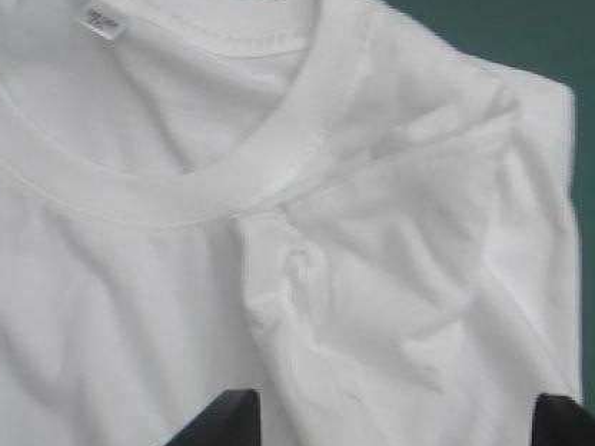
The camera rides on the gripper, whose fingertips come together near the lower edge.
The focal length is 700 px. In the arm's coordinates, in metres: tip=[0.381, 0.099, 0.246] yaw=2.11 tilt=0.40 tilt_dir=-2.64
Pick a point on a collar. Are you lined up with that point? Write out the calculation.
Collar: pixel (218, 176)
Spot straight below the gripper: (381, 351)
Offset right in the image ≈ -0.067 m
Offset up in the image ≈ 0.069 m
Image right, in the arm's axes = (cos(yaw), sin(yaw)) = (cos(2.11), sin(2.11)) = (-0.513, 0.858)
Image up, in the arm's axes = (-sin(yaw), cos(yaw)) = (-0.858, -0.513)
Move = offset right * image right + offset up * image up = -0.067 * (-0.513, 0.858) + 0.069 * (-0.858, -0.513) = (-0.025, -0.093) m
Goal = tip + move = (0.381, 0.099) + (-0.025, -0.093) = (0.356, 0.006) m
Length of the move = sqrt((-0.025)^2 + (-0.093)^2) = 0.096 m
Lined up (within 0.02 m)? 0.096 >= 0.02, so no
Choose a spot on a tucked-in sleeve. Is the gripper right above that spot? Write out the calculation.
Tucked-in sleeve: pixel (404, 219)
Spot straight below the gripper: (381, 351)
Offset right in the image ≈ 0.008 m
Offset up in the image ≈ 0.055 m
Image right, in the arm's axes = (cos(yaw), sin(yaw)) = (cos(2.11), sin(2.11)) = (-0.513, 0.858)
Image up, in the arm's axes = (-sin(yaw), cos(yaw)) = (-0.858, -0.513)
Move = offset right * image right + offset up * image up = 0.008 * (-0.513, 0.858) + 0.055 * (-0.858, -0.513) = (-0.051, -0.021) m
Goal = tip + move = (0.381, 0.099) + (-0.051, -0.021) = (0.330, 0.078) m
Length of the move = sqrt((-0.051)^2 + (-0.021)^2) = 0.055 m
Lined up (within 0.02 m)? 0.055 >= 0.02, so no
